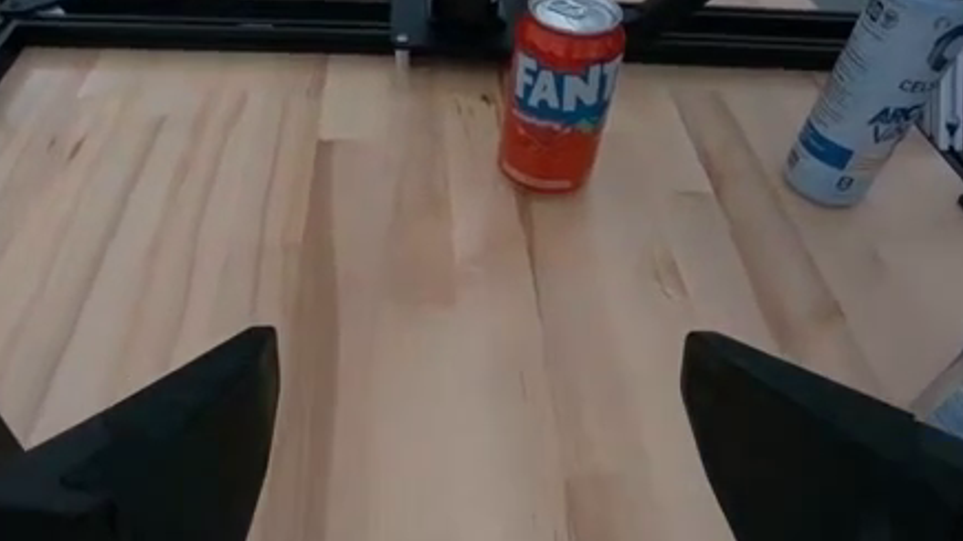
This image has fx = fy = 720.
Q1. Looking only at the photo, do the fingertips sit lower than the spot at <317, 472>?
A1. no

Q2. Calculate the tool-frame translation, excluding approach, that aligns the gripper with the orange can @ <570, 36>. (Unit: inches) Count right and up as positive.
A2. 2.5, 1.1

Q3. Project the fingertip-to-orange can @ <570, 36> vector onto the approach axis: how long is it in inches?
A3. 12.6

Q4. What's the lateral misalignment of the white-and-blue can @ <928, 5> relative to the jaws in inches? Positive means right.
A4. 10.2

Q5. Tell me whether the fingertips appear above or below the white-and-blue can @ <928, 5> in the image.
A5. below

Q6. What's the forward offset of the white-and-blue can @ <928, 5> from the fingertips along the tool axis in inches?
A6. 12.4

